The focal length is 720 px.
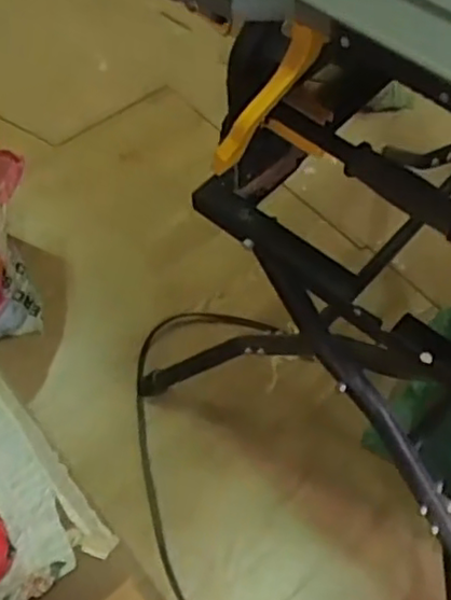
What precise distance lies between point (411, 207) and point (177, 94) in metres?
1.103

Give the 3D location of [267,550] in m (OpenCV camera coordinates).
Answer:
(0.065, 0.389, 1.142)

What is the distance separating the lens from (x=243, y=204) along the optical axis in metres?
0.778

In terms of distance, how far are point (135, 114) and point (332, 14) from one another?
1.126 metres

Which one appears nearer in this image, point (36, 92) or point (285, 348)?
point (285, 348)

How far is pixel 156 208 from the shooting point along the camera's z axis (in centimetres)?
144.4

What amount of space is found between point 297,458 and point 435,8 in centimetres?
84.1

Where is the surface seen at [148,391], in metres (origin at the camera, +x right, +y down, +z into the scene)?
(-0.131, 0.156, 1.248)

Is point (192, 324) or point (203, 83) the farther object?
point (203, 83)

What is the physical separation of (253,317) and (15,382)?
1.428 ft

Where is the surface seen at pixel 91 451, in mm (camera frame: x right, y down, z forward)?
(-228, 258, 1254)

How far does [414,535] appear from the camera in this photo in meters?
1.152

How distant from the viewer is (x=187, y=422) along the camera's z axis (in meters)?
1.231

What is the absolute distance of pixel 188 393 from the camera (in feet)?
4.114

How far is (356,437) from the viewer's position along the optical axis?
3.999 feet

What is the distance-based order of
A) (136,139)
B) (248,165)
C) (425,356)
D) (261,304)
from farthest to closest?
(136,139) → (261,304) → (248,165) → (425,356)

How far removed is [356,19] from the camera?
0.510 meters

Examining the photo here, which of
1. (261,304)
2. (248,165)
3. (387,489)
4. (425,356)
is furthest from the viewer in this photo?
(261,304)

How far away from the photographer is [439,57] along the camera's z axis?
49.0cm

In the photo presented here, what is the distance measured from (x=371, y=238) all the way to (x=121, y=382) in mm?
560

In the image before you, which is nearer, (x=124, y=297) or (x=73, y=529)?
(x=73, y=529)

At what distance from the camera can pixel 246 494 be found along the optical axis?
1180 mm

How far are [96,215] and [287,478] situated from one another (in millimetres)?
623
